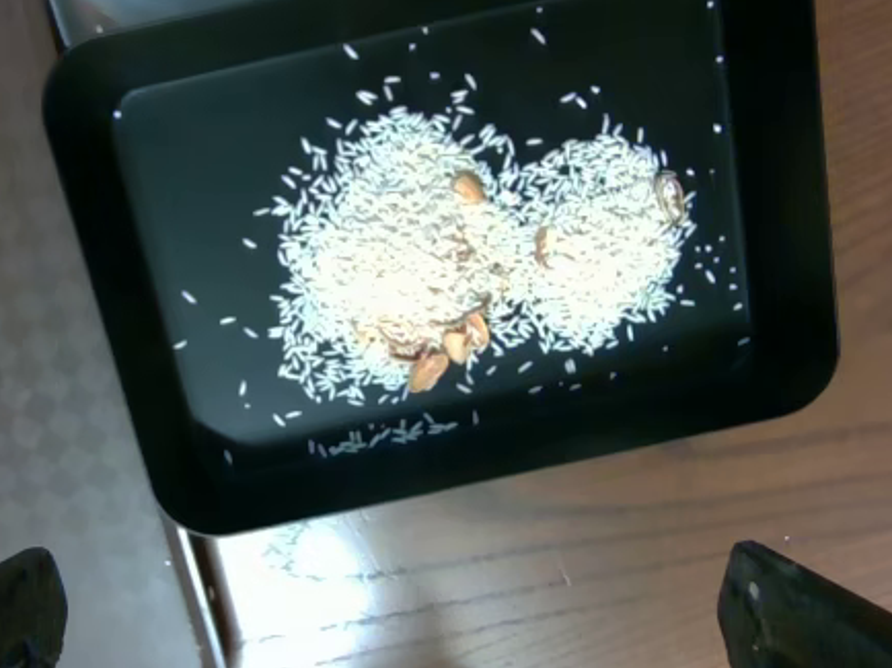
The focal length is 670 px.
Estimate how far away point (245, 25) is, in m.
0.244
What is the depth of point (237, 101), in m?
0.267
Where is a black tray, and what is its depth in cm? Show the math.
Position in the image: (186, 97)
Opposite edges: (99, 298), (821, 146)
Apparent size = sqrt((821 - 99)**2 + (298 - 146)**2) = 738 px
True size ~ 27.9 cm
Distance from the camera = focal length * true size / apparent size = 670 * 27.9 / 738 = 25.3 cm
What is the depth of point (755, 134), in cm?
26.8
